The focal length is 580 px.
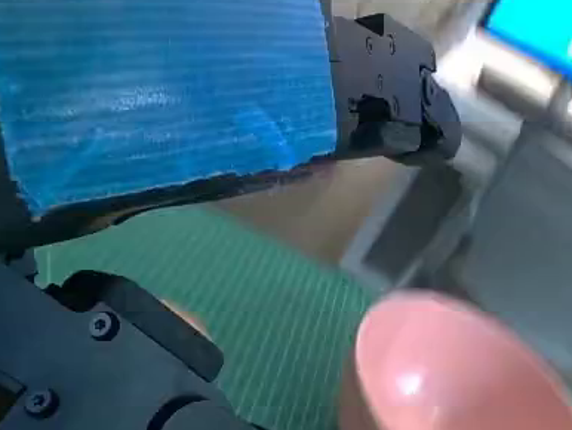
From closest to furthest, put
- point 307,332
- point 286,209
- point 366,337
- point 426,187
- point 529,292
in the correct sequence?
point 366,337, point 307,332, point 529,292, point 426,187, point 286,209

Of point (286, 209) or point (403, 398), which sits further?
point (286, 209)

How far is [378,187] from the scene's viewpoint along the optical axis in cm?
249.0

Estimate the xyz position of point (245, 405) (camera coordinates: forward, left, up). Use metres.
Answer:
(0.413, 0.029, -0.137)

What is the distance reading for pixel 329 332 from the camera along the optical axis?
520 mm

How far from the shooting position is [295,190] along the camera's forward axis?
7.061ft

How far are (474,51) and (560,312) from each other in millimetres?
759

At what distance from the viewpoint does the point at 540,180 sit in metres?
1.058

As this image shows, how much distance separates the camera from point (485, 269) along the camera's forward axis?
1.187m

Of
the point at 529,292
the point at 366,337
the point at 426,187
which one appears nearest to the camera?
the point at 366,337

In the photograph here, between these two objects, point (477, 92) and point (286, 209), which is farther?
point (286, 209)

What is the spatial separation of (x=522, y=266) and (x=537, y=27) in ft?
1.646

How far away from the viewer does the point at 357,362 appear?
33.8 centimetres

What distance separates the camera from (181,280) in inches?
19.46

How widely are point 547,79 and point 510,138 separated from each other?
536 mm

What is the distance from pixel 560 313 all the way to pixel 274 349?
0.851m

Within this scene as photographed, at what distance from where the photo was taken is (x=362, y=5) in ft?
7.929

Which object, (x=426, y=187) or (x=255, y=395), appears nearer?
(x=255, y=395)

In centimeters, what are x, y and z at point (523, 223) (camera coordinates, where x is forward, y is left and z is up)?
(110.8, -46.9, -1.5)

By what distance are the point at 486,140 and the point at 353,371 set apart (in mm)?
984

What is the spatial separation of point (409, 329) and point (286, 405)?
0.114 meters

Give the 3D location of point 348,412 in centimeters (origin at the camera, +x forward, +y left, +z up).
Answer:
(33.9, -3.8, -11.9)

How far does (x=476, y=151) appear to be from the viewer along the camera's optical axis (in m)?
1.230
